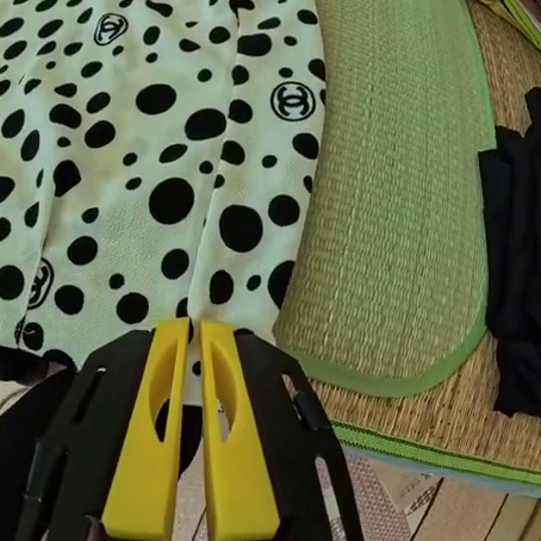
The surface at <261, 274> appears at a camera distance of 22 centimetres.
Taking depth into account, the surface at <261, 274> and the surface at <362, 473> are 88 centimetres apart.
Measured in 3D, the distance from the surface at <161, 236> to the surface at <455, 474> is 31 centimetres.
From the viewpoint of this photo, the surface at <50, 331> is 19 centimetres away.
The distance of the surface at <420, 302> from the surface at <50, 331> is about 27 centimetres.
